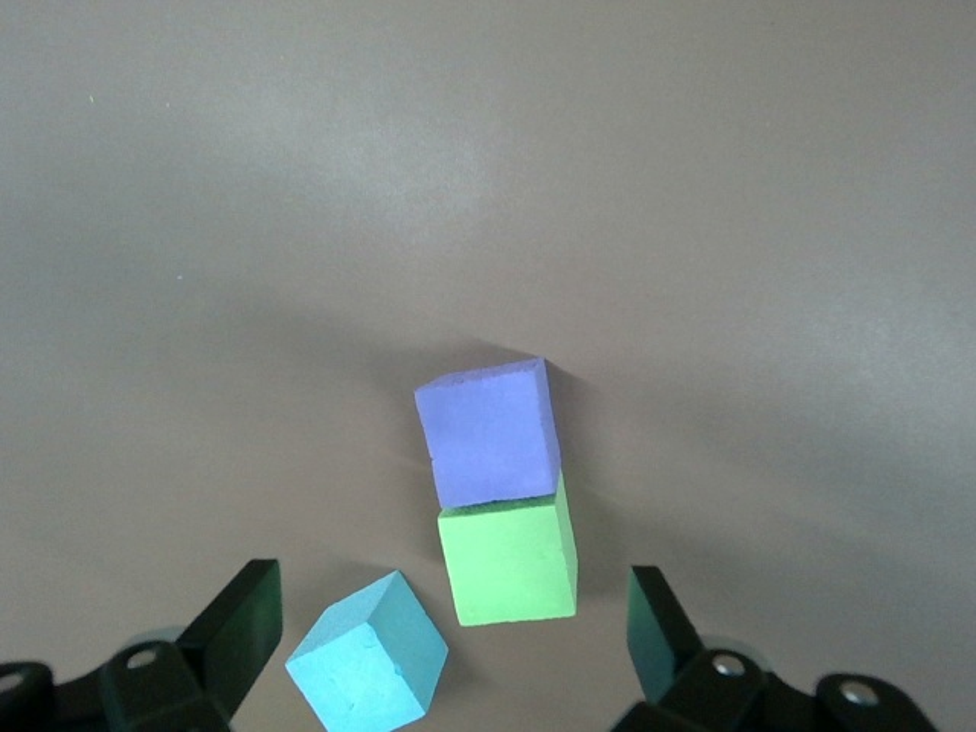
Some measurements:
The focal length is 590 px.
State the lateral offset of the purple block at <485, 418> with respect to the gripper tips. I need it in metres. Count right as positive. Answer: 0.007
Euclidean distance, fingertips → the green cube at <510, 549> (metres)? Answer: 0.133
How far above or below the gripper's pointing line is the purple block at <485, 418> in the wrist camera image (metres)? Count down as positive. Answer: -0.029
Would moving the gripper 0.2 meters in its pointing direction leave it still before the purple block at <485, 418>? Answer: No
